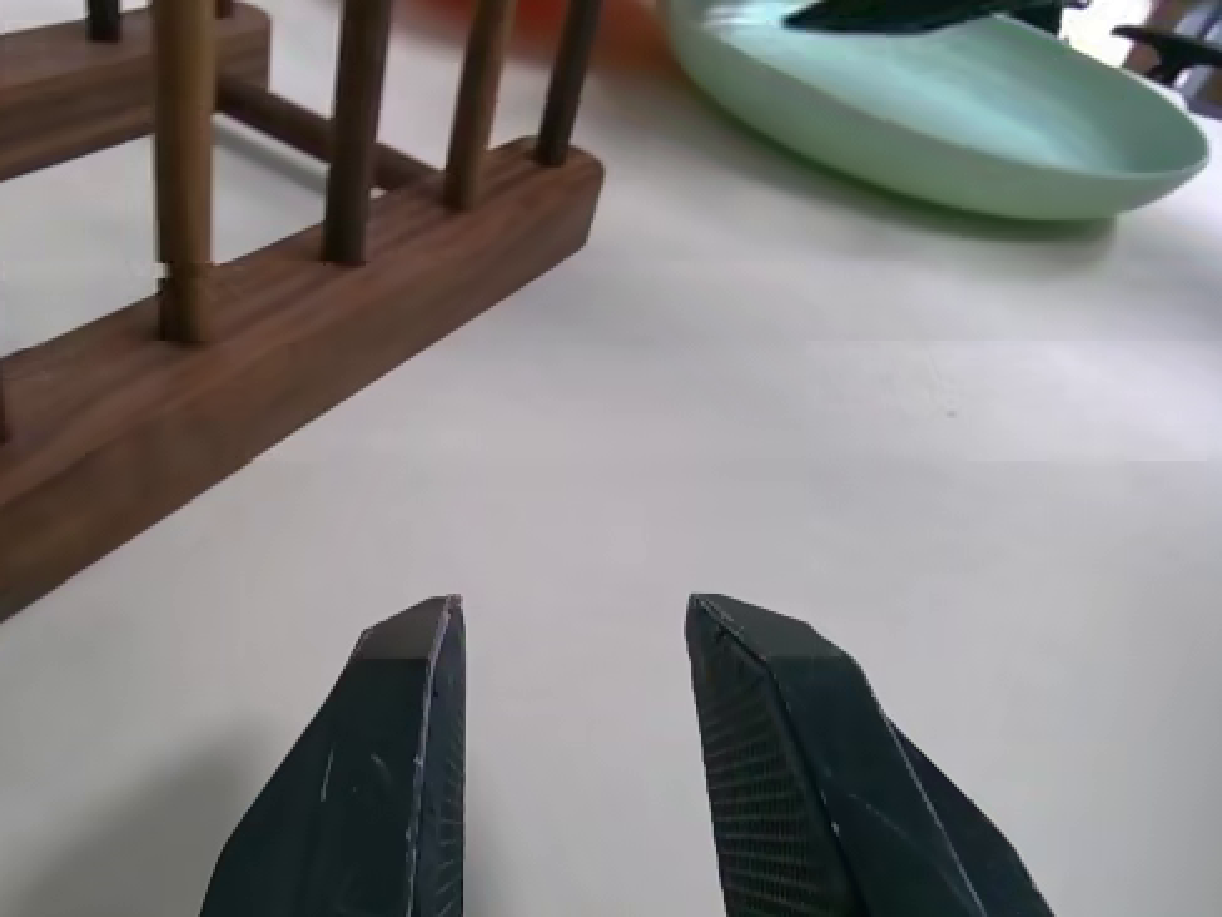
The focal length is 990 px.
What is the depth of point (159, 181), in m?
0.133
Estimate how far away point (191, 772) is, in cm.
12.1
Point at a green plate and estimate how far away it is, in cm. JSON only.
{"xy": [982, 116], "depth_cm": 37.2}
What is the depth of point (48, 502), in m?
0.128
